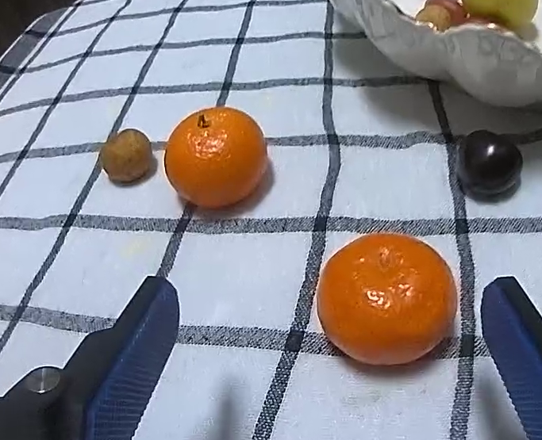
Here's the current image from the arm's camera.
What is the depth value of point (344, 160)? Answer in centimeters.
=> Depth: 22.5 centimeters.
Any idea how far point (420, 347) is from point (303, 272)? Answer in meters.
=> Estimated: 0.063 meters.
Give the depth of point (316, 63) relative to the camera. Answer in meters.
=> The camera is 0.283 meters from point (316, 63).
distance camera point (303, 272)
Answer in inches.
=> It's about 7.5 inches away.
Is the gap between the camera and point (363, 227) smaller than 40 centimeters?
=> yes
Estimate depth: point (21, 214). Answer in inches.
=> Depth: 9.3 inches.
